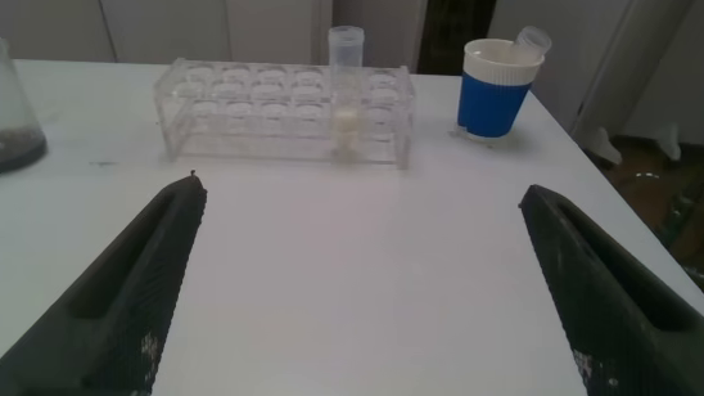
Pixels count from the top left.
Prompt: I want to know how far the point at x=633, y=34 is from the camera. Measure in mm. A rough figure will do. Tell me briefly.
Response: Looks like 1468 millimeters.

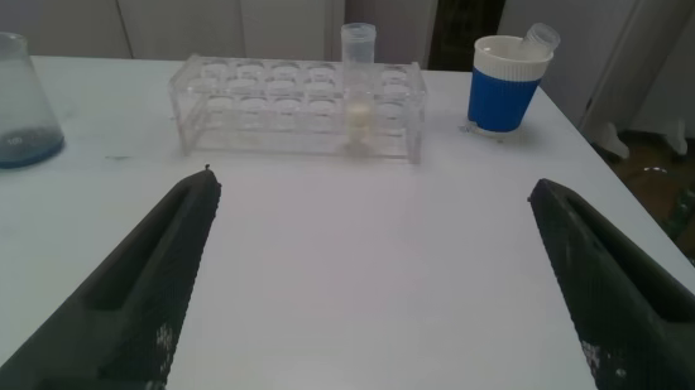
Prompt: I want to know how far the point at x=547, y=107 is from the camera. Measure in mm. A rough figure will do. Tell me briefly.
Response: Looks like 528 millimeters.

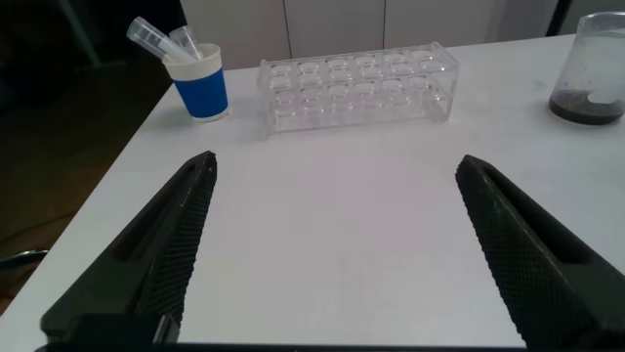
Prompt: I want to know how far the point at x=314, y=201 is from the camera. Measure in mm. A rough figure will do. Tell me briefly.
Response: Looks like 320 millimeters.

